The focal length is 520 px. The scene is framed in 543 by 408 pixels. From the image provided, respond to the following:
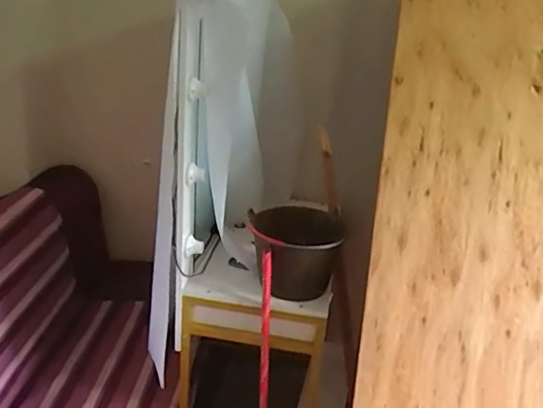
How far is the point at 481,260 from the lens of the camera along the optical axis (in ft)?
4.198

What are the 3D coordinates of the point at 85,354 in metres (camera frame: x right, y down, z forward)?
(-0.689, 0.556, 1.906)

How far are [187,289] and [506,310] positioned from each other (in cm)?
81.4

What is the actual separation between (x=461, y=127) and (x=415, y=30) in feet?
0.931

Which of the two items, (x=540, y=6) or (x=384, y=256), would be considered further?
(x=540, y=6)

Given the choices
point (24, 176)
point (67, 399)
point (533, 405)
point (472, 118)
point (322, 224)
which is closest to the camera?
point (533, 405)

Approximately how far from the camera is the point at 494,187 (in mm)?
1299

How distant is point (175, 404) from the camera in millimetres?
1537

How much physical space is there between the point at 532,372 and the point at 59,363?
1.502 m

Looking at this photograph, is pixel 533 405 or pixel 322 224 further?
pixel 322 224

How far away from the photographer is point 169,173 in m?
1.290

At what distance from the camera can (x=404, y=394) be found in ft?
4.024

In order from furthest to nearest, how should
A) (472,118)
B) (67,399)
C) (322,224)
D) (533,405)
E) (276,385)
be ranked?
(276,385), (67,399), (322,224), (472,118), (533,405)

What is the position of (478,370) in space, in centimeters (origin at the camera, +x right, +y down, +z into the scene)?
(49.3, 39.6, 123.0)

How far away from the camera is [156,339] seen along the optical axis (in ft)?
4.871

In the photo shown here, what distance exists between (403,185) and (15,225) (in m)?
1.157

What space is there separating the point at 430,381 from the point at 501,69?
82.2 centimetres

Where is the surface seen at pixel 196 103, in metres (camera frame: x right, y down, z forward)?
(-0.185, -0.246, 1.270)

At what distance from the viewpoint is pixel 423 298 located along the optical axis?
49.69 inches

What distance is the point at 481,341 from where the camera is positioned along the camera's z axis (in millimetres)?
1238

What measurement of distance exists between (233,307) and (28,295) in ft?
2.437

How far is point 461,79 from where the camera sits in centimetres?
134.5

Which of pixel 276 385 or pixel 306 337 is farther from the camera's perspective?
pixel 276 385
